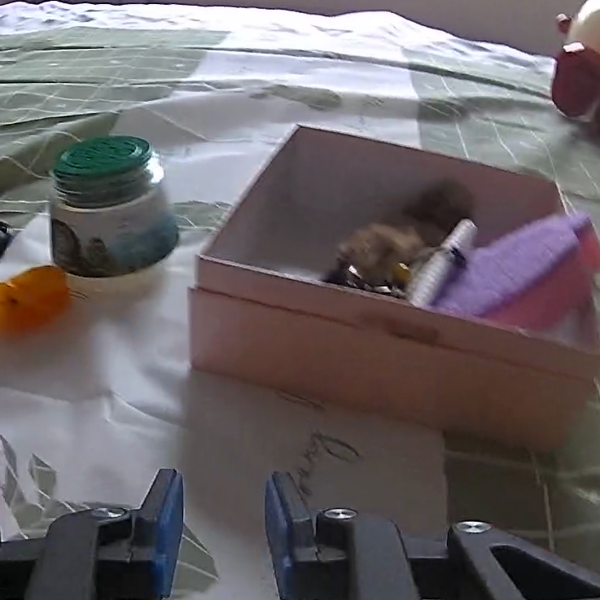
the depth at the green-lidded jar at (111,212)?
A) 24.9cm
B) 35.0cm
B

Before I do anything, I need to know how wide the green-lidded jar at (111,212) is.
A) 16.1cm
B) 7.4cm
B

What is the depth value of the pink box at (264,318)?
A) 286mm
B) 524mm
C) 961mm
A

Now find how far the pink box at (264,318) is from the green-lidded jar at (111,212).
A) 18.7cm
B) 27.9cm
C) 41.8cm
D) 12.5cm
D

